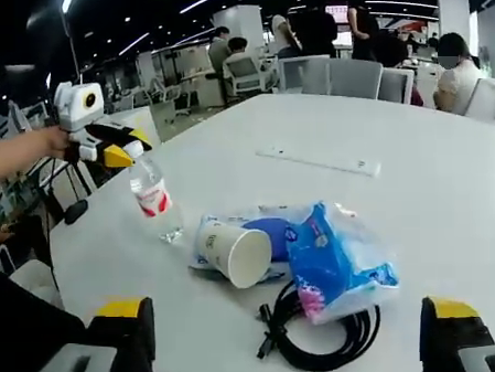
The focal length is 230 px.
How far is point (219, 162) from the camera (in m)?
0.59
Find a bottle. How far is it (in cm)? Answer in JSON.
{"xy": [163, 215], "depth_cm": 34.1}
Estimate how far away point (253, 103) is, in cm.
108.2
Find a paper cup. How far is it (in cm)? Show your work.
Location: (238, 251)
Opposite edges: (228, 277), (238, 227)
Apparent size = sqrt((238 - 228)**2 + (277 - 227)**2) = 51 px
Physical size ~ 5.7 cm
Distance = focal length * physical size / apparent size = 230 * 5.7 / 51 = 25.7 cm
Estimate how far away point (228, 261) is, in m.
0.24
